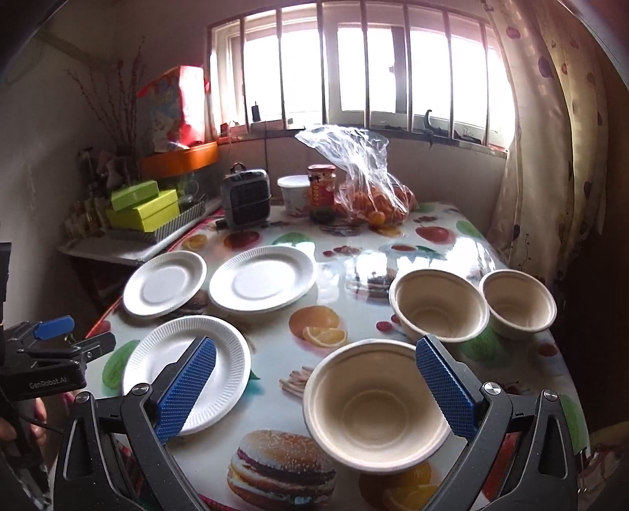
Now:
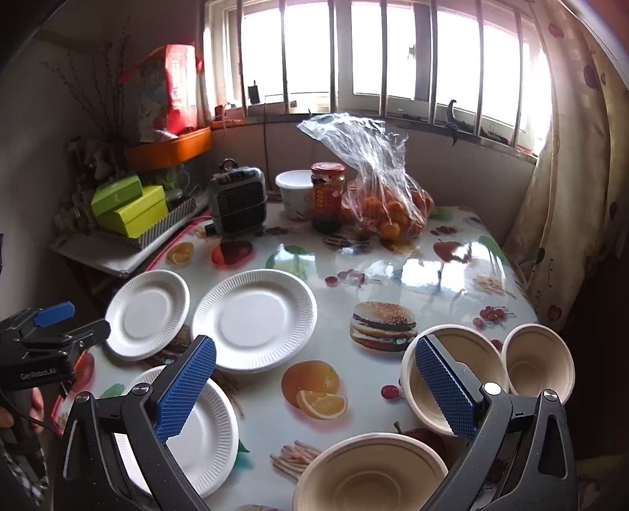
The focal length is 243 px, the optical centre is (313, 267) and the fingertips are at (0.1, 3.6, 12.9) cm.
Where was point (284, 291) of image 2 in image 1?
[289, 259]
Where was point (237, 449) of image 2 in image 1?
[248, 378]
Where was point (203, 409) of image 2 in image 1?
[218, 347]
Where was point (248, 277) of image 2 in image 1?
[258, 252]
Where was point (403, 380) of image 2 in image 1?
[395, 313]
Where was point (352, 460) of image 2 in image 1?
[355, 371]
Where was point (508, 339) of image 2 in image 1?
[485, 281]
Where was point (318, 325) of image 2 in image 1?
[319, 281]
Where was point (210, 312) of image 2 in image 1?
[224, 278]
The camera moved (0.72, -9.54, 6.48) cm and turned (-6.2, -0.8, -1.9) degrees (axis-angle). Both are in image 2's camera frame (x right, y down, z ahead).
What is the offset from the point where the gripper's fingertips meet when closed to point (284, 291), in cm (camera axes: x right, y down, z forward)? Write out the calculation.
Match in image 1: (289, 259)
Lens distortion: small
With the camera's turn undone = (289, 259) rotated by (6.2, 0.8, 1.9) degrees = (293, 232)
Parallax in y = 232 - 291 = -59 px
Pixels from centre = 232 - 267 = -35 px
Depth = (focal length × move down - pixels from centre × move ahead) / parallax = (243 × (-9.54) - (-35) × 6.48) / (-59) = (-2318.22 - (-226.8)) / (-59) = -2091.42 / (-59) = 35.4 cm
Right of the camera = (x - centre x) × depth / focal length = (284 - 313) × 35.4 / 243 = -4.2 cm
Down from the camera = (y - centre y) × depth / focal length = (291 - 267) × 35.4 / 243 = 3.5 cm
From the fingertips = (right, down, depth) - fingertips = (-4.2, 3.5, 35.4) - (0.1, 3.6, 12.9) = (-4.3, -0.1, 22.5) cm
Would the fingertips close on that exact spot? no
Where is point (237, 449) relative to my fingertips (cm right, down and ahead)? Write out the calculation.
Match in image 1: (248, 378)
Lens distortion: too large to triangulate
Depth by eye ≈ 18.4 cm
Right of the camera ≈ -7.7 cm
Down from the camera ≈ 18.3 cm
From the fingertips = (right, down, depth) - fingertips = (-7.7, 18.3, 18.4) - (0.1, 3.6, 12.9) = (-7.8, 14.7, 5.5) cm
Would the fingertips close on that exact spot? no
